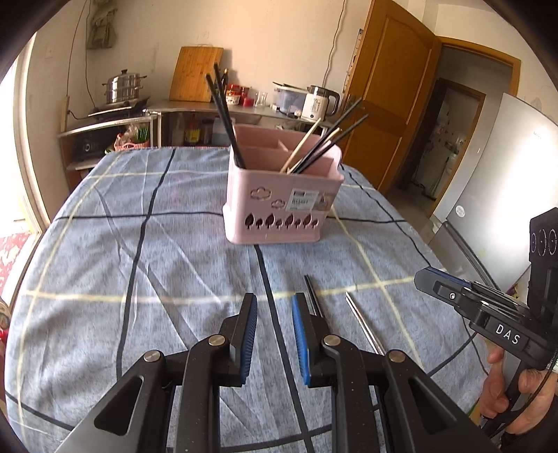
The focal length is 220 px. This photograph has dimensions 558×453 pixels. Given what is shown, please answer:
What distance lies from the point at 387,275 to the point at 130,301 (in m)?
0.353

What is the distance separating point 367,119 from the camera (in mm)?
1270

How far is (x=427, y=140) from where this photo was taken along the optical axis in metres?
2.390

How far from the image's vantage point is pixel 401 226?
1.423 ft

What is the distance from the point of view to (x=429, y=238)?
198.2cm

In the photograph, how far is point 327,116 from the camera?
1.153 metres

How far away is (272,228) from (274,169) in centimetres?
8.1

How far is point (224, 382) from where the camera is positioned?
6.5 cm

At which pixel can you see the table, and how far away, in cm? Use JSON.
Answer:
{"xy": [139, 261], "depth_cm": 22.7}

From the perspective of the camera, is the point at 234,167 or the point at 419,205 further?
the point at 419,205

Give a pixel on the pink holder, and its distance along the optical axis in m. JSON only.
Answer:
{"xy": [279, 209], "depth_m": 0.275}

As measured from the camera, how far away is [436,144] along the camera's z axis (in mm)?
2494

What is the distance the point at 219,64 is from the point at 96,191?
4.595 feet

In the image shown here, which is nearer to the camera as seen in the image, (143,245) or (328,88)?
(143,245)

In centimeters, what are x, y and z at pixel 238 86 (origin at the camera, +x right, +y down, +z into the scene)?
(-27.0, -111.1, 120.0)

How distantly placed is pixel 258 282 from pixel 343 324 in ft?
0.368

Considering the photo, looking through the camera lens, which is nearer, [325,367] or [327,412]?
[325,367]

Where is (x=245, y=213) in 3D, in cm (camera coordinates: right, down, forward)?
(-3.9, -3.9, 26.6)

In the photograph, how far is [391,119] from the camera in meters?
1.286
